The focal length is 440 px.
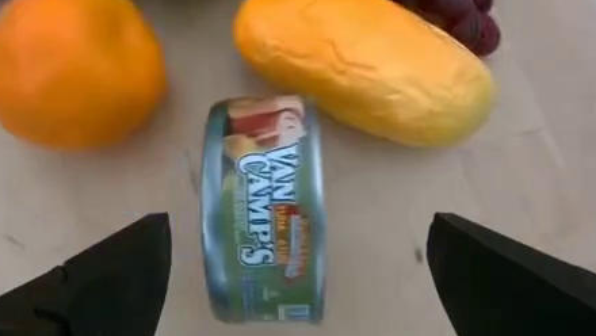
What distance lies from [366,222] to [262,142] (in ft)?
0.311

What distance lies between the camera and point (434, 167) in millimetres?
219

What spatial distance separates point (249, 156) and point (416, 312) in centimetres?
12.1

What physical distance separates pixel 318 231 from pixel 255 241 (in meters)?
0.019

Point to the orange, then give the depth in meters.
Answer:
(68,61), 0.153 meters

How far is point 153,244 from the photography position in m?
0.088

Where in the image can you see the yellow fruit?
(363, 61)

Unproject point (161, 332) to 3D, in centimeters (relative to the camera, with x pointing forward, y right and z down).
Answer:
(20.0, -6.4, 7.7)

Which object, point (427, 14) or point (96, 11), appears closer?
point (96, 11)

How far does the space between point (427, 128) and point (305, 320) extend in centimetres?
9.0

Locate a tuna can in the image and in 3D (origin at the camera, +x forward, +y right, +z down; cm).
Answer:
(259, 226), at (12.9, -1.2, 1.7)

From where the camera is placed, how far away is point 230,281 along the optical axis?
13.1 centimetres

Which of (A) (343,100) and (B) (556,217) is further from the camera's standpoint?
(B) (556,217)

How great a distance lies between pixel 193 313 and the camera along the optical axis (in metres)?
0.202

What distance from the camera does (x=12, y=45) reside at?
0.500 feet

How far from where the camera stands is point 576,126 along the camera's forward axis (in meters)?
0.225

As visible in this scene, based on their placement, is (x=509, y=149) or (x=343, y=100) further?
(x=509, y=149)

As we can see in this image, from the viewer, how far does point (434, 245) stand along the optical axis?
105mm

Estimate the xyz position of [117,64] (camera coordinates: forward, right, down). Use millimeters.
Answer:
(157, -68, -39)

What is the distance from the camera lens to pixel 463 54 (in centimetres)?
18.3
